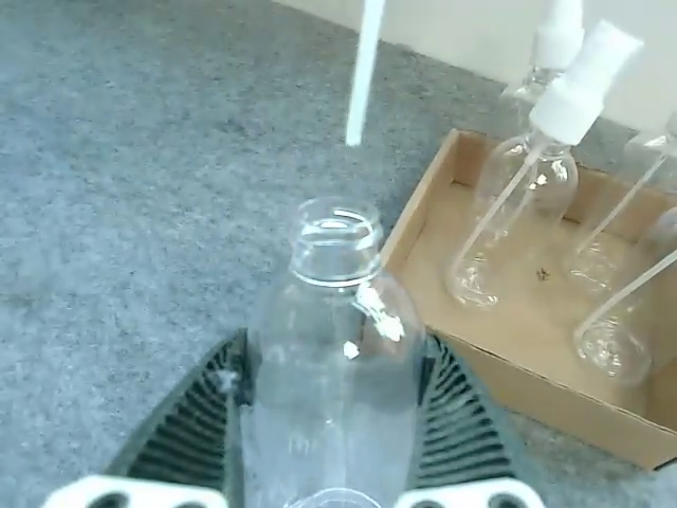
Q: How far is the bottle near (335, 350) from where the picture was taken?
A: The z-distance from the camera to the bottle near (335, 350) is 109 mm.
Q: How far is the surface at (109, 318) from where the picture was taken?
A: The z-distance from the camera to the surface at (109, 318) is 246 mm.
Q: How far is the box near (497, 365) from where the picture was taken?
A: The z-distance from the camera to the box near (497, 365) is 205 mm.
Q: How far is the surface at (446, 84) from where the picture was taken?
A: The z-distance from the camera to the surface at (446, 84) is 421 mm.
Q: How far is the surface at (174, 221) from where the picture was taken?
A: The z-distance from the camera to the surface at (174, 221) is 293 mm.
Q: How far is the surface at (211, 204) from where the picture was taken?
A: The z-distance from the camera to the surface at (211, 204) is 304 mm.
